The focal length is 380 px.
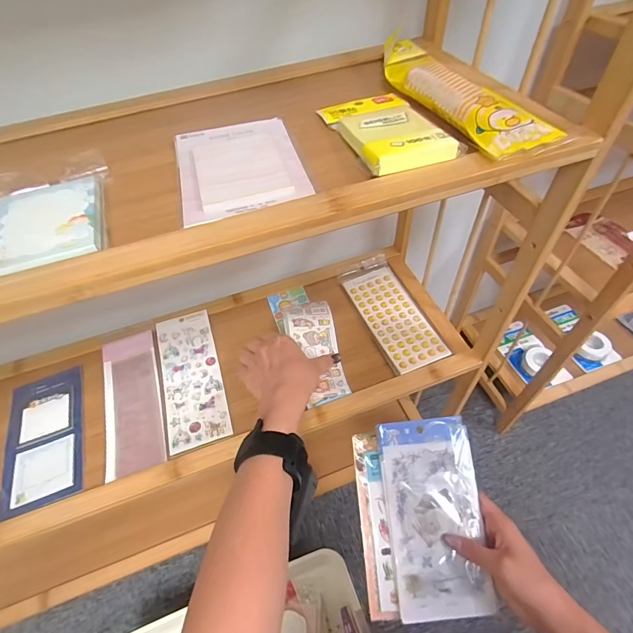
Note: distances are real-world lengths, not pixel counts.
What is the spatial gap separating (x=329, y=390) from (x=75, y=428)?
29.7cm

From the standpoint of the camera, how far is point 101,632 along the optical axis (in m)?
0.615

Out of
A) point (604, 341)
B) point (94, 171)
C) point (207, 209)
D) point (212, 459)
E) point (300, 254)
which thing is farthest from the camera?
point (604, 341)

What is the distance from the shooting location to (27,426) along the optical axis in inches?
17.24

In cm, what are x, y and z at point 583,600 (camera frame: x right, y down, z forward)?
(43.2, 46.0, 61.0)

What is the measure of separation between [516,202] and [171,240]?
286mm

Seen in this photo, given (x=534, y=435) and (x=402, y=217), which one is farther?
(x=534, y=435)

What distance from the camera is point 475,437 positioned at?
778 mm

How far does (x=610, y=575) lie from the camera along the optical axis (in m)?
0.625

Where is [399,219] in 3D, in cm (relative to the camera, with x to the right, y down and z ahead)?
(12.0, -14.0, 54.3)

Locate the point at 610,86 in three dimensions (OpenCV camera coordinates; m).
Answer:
(0.177, -0.138, 0.227)

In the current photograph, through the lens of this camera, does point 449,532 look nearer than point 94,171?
No

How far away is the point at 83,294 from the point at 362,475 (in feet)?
1.163

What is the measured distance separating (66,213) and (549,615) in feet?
1.680

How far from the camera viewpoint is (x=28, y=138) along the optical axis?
30.3 cm

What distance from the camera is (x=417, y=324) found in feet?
1.625

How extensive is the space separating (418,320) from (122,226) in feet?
1.237

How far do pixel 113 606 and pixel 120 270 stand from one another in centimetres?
72.0

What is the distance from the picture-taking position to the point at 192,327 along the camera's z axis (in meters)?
0.510

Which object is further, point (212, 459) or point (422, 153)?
point (212, 459)

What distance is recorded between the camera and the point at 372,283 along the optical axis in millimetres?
541

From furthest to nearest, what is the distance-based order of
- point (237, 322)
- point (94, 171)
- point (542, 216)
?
1. point (237, 322)
2. point (542, 216)
3. point (94, 171)

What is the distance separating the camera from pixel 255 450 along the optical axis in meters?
0.301
